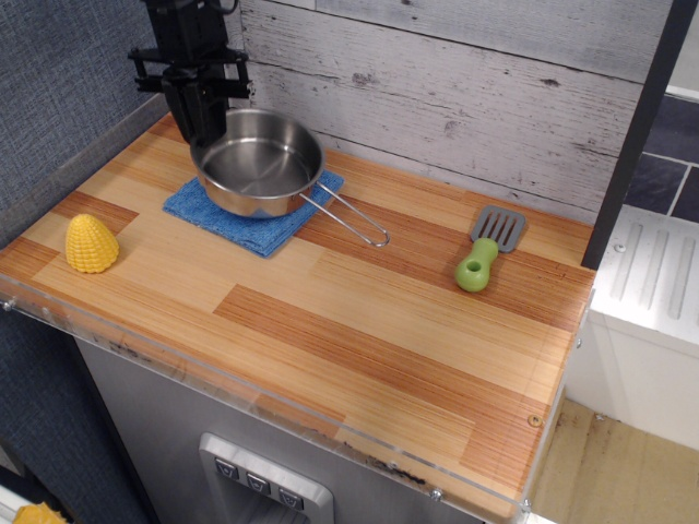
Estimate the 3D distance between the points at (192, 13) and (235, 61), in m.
0.044
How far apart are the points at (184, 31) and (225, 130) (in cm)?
8.2
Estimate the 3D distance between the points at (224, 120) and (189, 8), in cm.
8.5
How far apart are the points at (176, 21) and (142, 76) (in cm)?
7.0
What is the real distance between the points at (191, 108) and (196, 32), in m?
0.059
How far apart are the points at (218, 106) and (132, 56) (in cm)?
7.1
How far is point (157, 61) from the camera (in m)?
0.469
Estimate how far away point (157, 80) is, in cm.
48.7
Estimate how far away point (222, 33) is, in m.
0.479
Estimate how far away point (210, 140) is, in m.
0.487
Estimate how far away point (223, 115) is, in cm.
49.7
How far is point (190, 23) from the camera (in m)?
0.448
